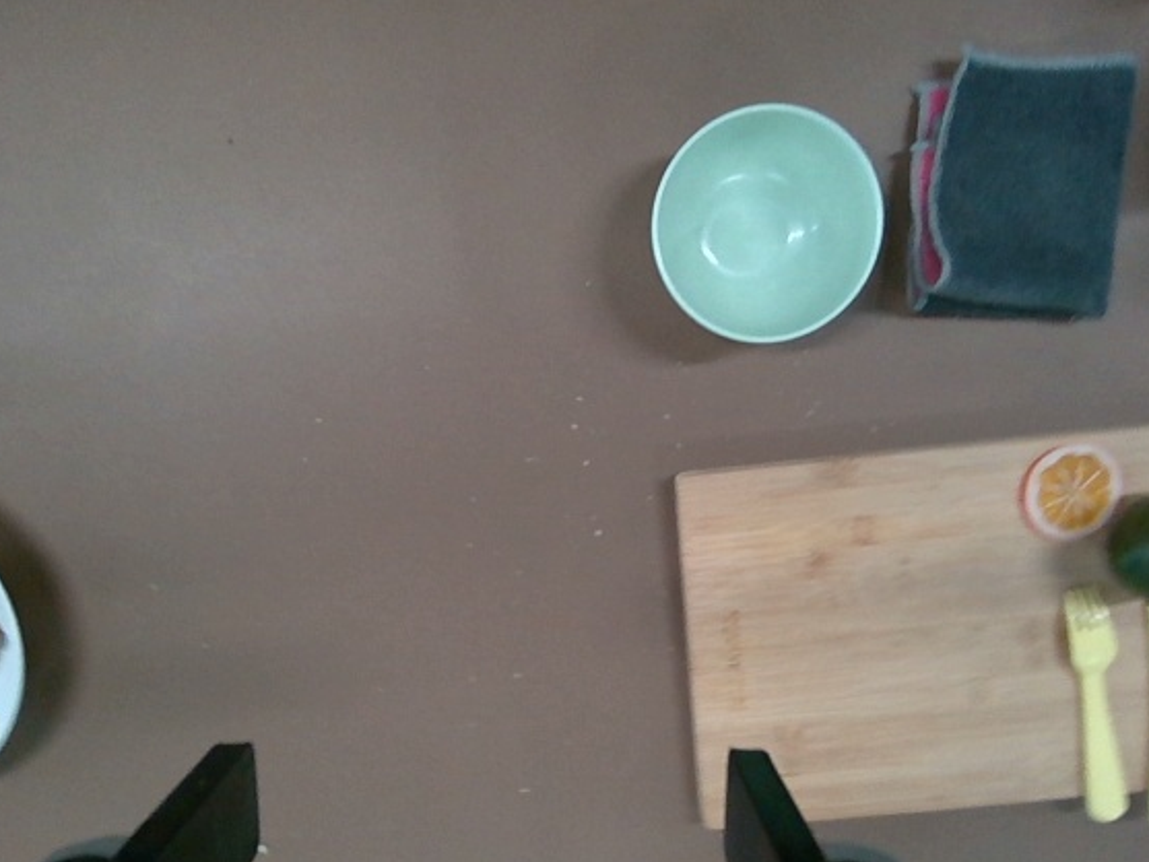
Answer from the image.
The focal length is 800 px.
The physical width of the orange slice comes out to 58 mm.
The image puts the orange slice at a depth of 467 mm.
